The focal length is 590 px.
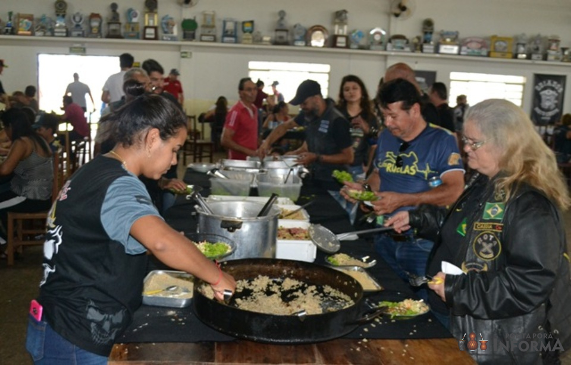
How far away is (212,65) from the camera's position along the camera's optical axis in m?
12.5

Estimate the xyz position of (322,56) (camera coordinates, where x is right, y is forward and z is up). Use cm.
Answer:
(78, 1261, 271)

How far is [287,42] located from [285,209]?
9.92m

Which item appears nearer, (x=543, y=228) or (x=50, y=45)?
(x=543, y=228)

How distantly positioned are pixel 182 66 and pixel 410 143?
10.2m

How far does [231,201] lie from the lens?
229cm

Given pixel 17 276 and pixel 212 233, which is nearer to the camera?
pixel 212 233

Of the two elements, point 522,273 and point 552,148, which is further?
point 552,148

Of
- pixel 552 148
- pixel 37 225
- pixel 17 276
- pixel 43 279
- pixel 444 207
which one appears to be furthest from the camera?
pixel 552 148

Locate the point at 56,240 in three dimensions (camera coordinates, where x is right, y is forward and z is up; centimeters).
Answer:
(-61, 156, -15)

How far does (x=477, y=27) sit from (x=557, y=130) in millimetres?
3778

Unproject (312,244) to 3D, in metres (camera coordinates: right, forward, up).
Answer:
(0.10, 2.27, -0.24)

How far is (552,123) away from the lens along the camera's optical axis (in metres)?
13.4

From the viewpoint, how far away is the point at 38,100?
487 inches

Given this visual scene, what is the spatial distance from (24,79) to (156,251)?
476 inches

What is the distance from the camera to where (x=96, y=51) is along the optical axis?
1217cm

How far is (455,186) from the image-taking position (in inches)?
108

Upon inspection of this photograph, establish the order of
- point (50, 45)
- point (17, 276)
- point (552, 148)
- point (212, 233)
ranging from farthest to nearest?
point (50, 45) > point (552, 148) > point (17, 276) > point (212, 233)

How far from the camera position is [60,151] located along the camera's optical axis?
5.05 m

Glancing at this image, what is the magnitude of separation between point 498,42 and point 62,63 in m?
9.32

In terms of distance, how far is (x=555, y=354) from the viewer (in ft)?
6.14

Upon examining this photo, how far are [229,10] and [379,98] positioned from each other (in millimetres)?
10111

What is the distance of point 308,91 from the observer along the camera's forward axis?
15.0 ft
